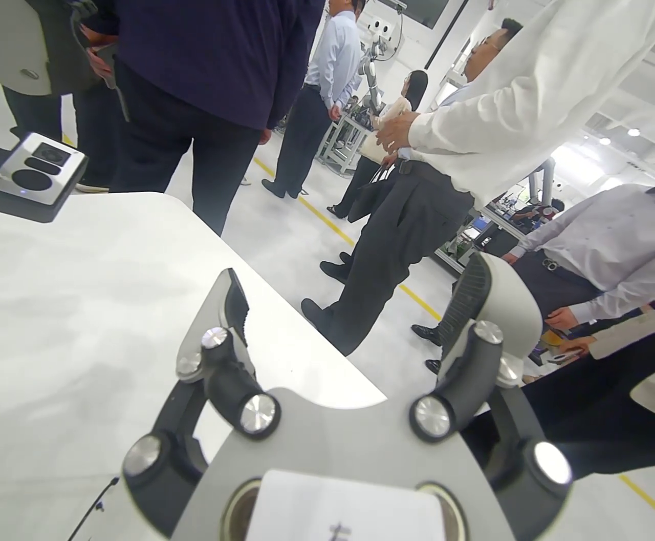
If you measured from the camera, would the point at x=208, y=168 or the point at x=353, y=142 be closer? Format: JSON Answer: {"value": "point at x=208, y=168"}
Distance of the point at x=323, y=275 from camera < 80 cm? Format: JSON Answer: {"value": false}
What's the depth to the point at x=250, y=314? Answer in cm. A rough figure will do. Format: JSON Answer: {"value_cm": 44}
Estimate depth: the point at x=181, y=185. Answer in cm. A rough figure will do. Format: JSON Answer: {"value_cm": 165}
The point at x=414, y=185 or the point at x=332, y=382, which one's closer? Format: JSON Answer: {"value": "point at x=332, y=382"}
Find the distance between the point at x=332, y=382 and the point at x=414, y=185. Answer in cm. A rough figure will do. Format: JSON Answer: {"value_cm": 53}
